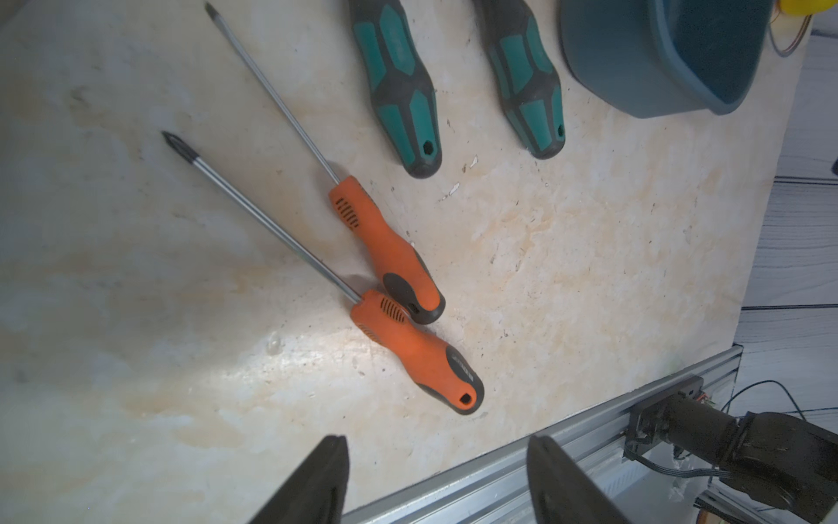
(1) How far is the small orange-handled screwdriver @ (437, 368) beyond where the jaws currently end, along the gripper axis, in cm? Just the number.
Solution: 6.2
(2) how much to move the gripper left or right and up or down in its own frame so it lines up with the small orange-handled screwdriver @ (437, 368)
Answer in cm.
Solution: 0.5 right, then 2.9 down
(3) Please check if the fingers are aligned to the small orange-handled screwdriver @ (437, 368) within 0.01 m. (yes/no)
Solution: no
